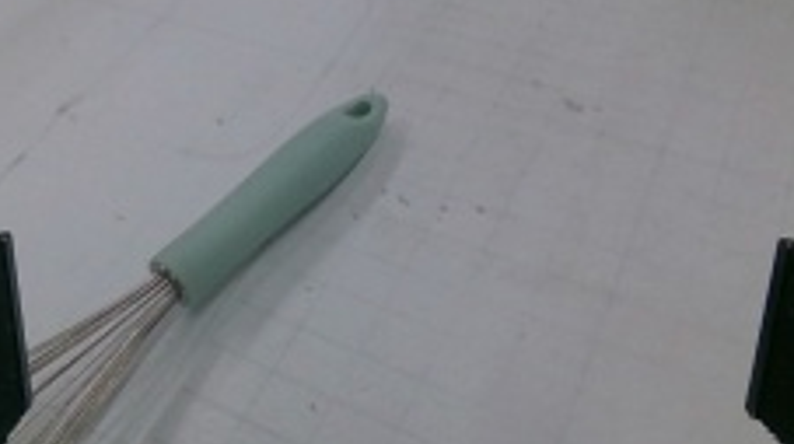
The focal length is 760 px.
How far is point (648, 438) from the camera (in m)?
0.236
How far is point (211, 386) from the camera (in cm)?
26.0
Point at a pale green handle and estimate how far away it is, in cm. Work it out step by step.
Pixel: (320, 155)
Endpoints: (256, 171), (296, 215)
Size in pixels = √((296 − 256)² + (215 − 171)²) = 59 px
Actual size ≈ 2.3 cm
Distance from the camera = focal length × actual size / size in pixels = 760 × 2.3 / 59 = 29.6 cm
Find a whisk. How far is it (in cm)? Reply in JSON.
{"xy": [85, 358], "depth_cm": 27.2}
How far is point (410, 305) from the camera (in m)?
0.274
